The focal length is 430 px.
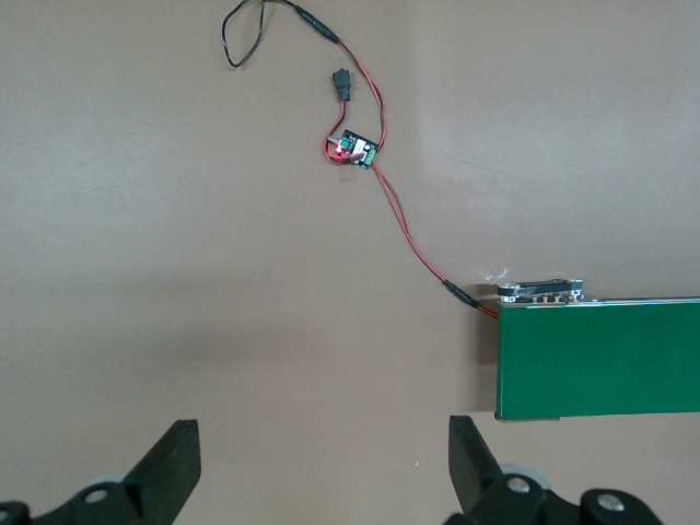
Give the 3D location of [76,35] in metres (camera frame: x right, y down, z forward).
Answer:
(-0.354, -0.296, 0.536)

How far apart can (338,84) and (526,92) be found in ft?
0.821

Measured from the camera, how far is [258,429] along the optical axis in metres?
0.615

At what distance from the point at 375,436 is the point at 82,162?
0.556 metres

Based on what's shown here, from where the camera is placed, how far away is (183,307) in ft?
1.931

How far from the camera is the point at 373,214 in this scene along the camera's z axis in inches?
22.75

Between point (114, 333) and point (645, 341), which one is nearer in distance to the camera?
point (645, 341)

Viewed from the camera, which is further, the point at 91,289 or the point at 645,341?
the point at 91,289

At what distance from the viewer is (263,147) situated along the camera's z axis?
562 millimetres

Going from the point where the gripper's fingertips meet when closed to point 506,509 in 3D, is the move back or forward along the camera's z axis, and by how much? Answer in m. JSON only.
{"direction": "back", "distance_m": 0.069}

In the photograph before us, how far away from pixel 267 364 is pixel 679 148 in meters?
0.644

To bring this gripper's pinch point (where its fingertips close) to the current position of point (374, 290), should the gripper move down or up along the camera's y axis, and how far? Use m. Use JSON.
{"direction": "up", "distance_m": 0.030}

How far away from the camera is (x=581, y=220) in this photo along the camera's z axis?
585 millimetres

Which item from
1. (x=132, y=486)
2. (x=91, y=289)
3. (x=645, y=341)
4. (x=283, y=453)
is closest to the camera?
(x=132, y=486)

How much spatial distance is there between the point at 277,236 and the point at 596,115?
462 mm

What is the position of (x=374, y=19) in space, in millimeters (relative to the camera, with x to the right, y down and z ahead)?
(27, -320, 542)

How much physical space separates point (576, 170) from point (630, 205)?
0.303 feet

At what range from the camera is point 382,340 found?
0.602 metres

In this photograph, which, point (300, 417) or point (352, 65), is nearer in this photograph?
point (352, 65)

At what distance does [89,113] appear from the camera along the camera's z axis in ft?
1.804

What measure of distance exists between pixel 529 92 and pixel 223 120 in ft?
1.338

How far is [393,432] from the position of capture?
62.1 cm

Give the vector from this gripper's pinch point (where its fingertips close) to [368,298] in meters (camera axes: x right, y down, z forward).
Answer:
(0.031, -0.019, 0.429)

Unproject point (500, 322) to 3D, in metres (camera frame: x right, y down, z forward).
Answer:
(0.188, 0.070, 0.541)

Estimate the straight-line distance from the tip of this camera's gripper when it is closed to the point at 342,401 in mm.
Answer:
468

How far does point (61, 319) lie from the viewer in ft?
1.922

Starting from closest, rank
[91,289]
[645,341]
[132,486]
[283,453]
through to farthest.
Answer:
[132,486] < [645,341] < [91,289] < [283,453]
